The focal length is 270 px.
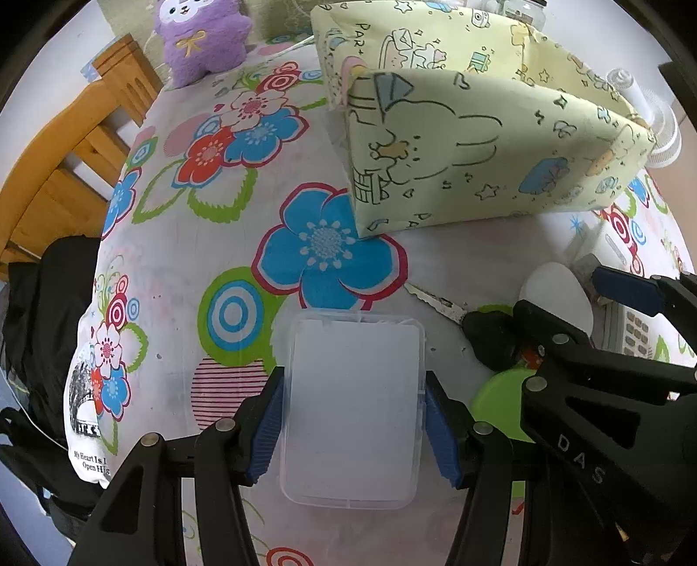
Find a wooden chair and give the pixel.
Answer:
(64, 173)

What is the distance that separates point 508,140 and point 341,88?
65 mm

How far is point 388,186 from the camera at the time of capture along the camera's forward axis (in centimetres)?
10.5

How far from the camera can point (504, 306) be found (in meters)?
0.133

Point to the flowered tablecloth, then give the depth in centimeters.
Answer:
[182,270], 15.5 centimeters

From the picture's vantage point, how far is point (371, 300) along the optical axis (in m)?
0.139

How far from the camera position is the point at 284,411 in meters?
0.095

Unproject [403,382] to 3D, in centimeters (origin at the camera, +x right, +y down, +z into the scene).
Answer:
(2.1, 3.8, 9.7)

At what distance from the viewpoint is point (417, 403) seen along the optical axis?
0.309ft

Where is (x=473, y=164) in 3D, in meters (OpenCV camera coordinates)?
(0.051, -0.050, 0.095)

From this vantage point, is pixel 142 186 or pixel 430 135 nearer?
pixel 430 135

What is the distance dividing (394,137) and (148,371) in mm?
189

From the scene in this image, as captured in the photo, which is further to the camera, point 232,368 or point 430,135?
point 232,368

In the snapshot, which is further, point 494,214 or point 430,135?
point 494,214

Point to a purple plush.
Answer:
(200, 38)

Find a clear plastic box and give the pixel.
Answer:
(353, 405)

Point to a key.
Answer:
[436,305]

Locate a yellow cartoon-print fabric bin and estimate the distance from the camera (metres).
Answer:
[459,143], 0.084 metres

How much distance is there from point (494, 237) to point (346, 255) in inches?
3.59

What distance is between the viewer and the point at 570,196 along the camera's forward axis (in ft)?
0.386

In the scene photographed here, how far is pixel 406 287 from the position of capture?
0.140 meters

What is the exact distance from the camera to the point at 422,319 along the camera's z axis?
0.441ft

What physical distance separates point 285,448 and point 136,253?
0.611ft
